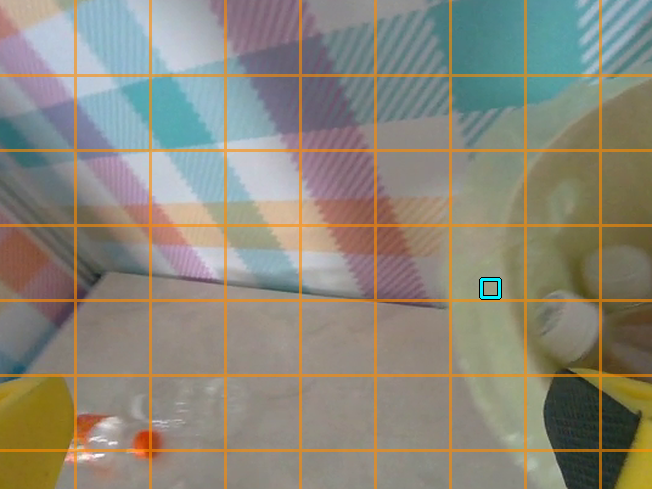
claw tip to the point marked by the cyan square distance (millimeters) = 132
